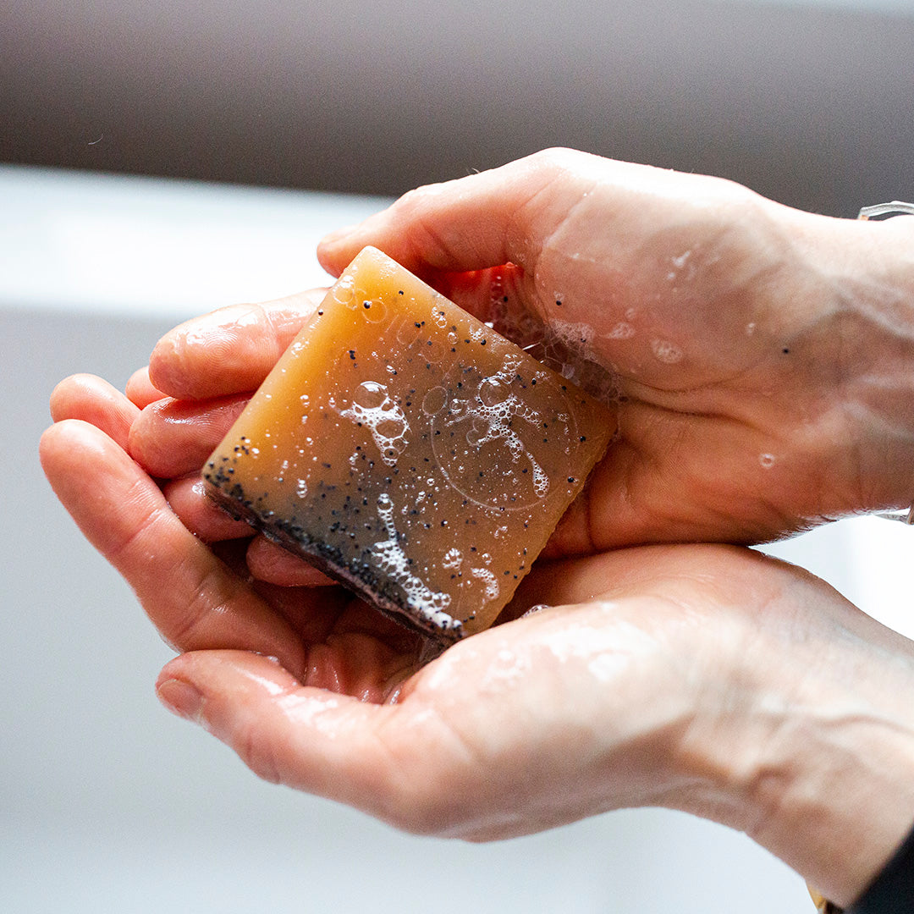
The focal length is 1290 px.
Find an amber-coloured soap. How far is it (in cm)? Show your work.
Pixel: (411, 453)
Opposite edges: (265, 383), (554, 522)
Span in the image = √((554 - 265)² + (522 - 383)²) = 321 px
Real span ≈ 7.0 cm
Depth = focal length · real span / span in the image = 1290 · 7.0 / 321 = 28.1 cm
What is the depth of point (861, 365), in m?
0.281
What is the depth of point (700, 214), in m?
0.273
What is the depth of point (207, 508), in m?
0.289
